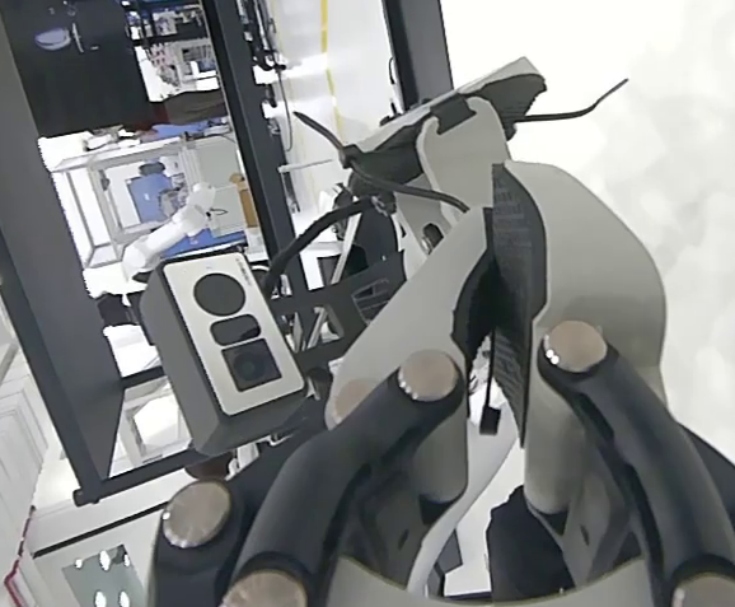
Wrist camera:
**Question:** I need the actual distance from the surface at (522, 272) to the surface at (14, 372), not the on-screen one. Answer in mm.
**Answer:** 6107 mm.

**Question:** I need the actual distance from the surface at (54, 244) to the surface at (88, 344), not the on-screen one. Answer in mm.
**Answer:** 160 mm.

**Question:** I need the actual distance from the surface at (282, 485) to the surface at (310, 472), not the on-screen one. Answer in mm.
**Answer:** 3 mm.

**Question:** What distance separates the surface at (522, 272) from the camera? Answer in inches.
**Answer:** 4.1 in.

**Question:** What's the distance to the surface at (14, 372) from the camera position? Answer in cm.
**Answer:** 556.1 cm.

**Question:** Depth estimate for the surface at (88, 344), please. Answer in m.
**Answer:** 1.061 m.

